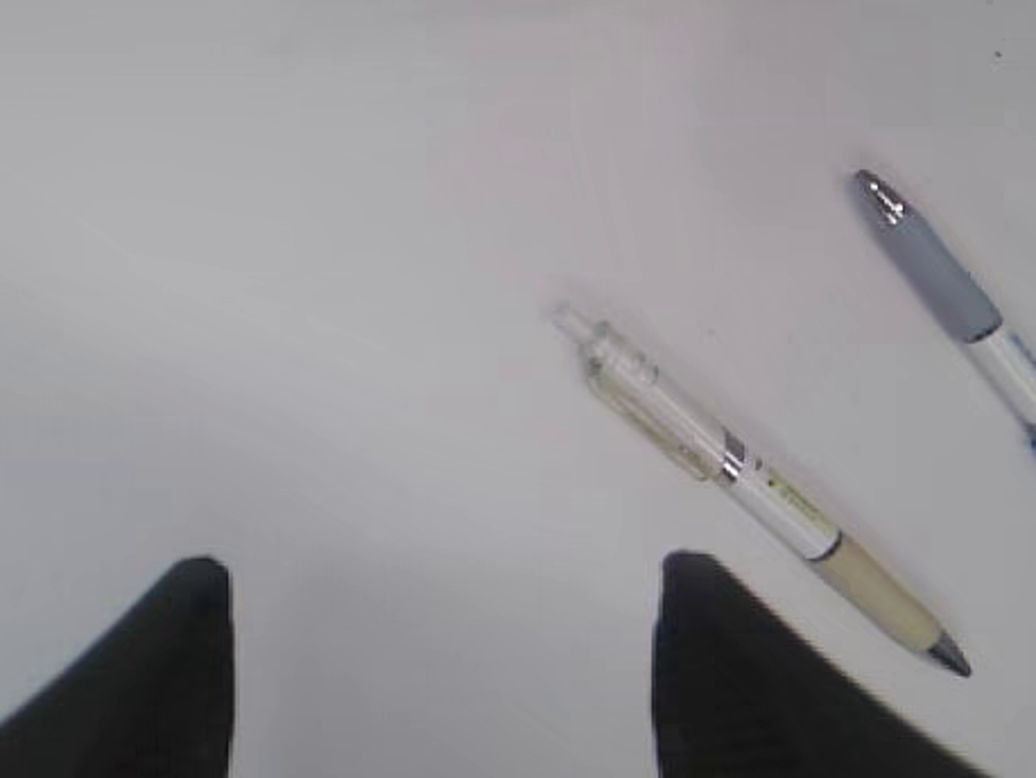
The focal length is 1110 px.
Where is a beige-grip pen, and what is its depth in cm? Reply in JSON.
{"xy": [623, 374], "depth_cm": 28.8}
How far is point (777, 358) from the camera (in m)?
0.306
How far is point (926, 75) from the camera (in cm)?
31.6
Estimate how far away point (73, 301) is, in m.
0.274
